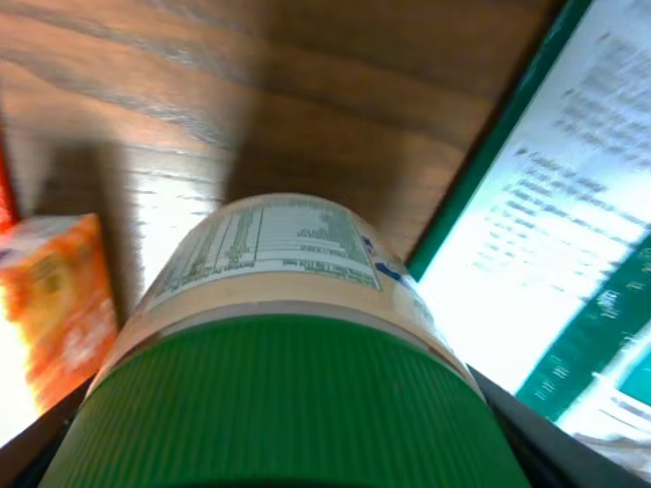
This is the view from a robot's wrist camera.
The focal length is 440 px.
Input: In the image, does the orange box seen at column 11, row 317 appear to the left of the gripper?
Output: yes
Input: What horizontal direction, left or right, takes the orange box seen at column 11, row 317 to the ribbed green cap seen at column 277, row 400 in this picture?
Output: right
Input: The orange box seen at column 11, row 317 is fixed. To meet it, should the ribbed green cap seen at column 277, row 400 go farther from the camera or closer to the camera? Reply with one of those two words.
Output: farther
